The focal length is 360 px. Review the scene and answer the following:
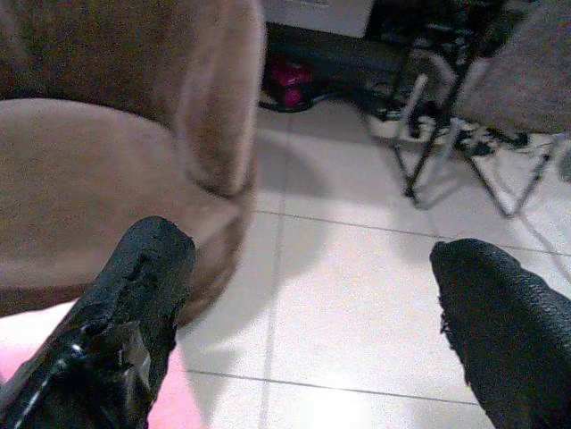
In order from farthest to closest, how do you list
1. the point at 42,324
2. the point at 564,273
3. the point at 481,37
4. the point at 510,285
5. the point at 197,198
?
the point at 564,273 → the point at 481,37 → the point at 197,198 → the point at 42,324 → the point at 510,285

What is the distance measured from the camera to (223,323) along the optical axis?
3.006 ft

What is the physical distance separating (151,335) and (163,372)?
0.043ft

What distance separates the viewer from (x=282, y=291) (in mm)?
1013

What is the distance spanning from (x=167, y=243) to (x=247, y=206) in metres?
0.683

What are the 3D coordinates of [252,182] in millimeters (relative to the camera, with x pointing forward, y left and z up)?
(782, 68, 64)

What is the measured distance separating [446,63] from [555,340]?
1359 millimetres

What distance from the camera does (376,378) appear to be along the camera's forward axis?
874 millimetres

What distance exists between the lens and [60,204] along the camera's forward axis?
0.609m

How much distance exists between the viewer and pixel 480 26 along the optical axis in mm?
968

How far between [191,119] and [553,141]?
1156mm

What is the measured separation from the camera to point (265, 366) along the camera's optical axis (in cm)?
85.7

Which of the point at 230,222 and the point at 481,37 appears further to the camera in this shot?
the point at 481,37

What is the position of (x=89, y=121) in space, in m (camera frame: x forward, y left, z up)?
(0.818, 0.442, 0.207)

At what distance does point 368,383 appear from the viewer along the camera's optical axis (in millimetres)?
864

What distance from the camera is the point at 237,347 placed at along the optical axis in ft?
2.879

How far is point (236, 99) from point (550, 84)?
881 millimetres

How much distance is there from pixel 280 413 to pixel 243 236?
39.5 centimetres

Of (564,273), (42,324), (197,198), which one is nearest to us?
(42,324)

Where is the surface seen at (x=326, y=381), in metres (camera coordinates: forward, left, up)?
(0.856, -0.098, -0.399)

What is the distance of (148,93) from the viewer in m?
0.846

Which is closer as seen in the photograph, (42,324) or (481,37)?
(42,324)

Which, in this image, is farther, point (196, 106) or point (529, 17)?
point (529, 17)
